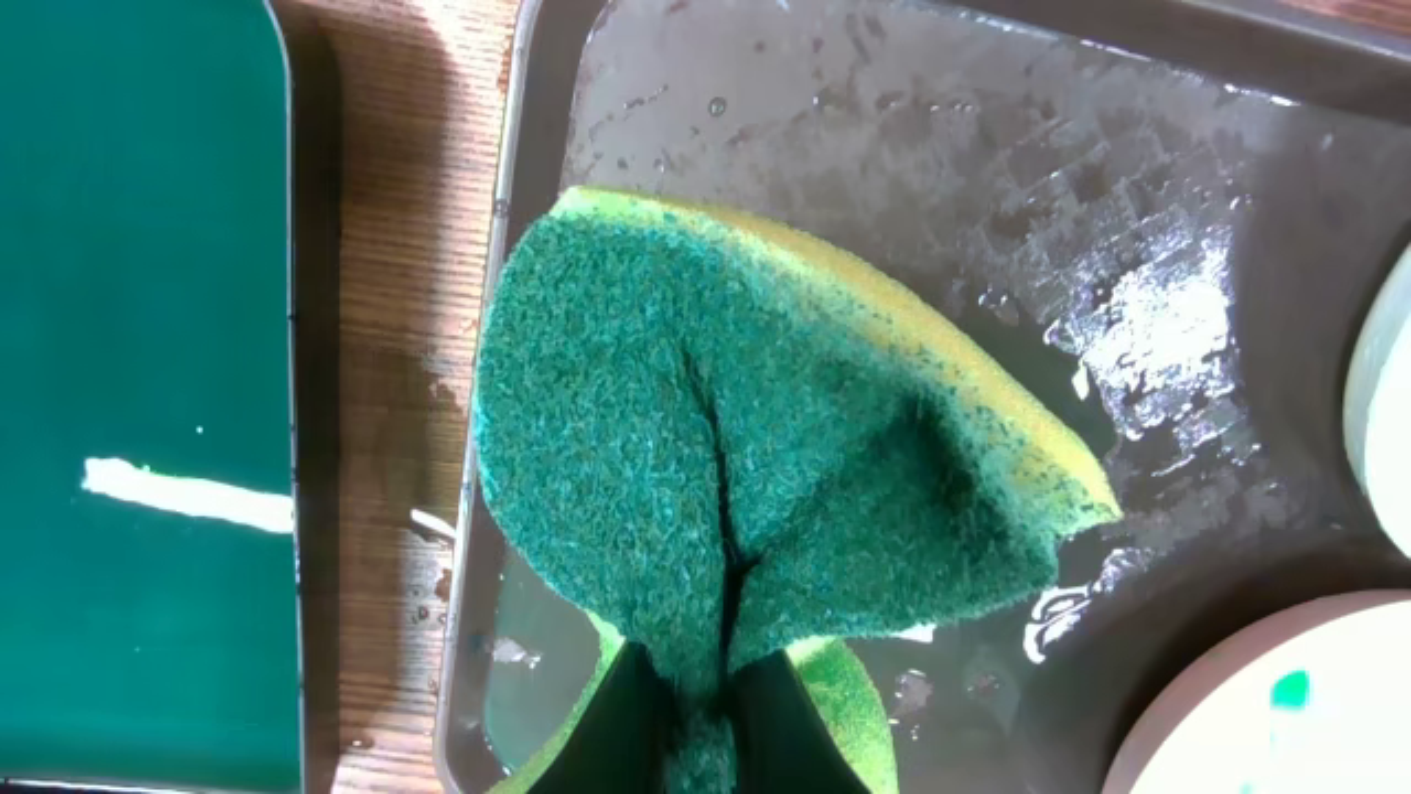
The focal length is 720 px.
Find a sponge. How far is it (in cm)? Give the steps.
Position in the image: (750, 442)
Endpoints: (508, 260), (953, 619)
Size in pixels = √((953 − 508)² + (619 − 260)²) = 572 px
Real size ≈ 6.5 cm
Distance from the camera = focal length × real size ÷ size in pixels = 720 × 6.5 ÷ 572 = 8.2 cm
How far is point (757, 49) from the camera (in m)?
0.17
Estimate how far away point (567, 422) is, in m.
0.08
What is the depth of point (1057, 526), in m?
0.08
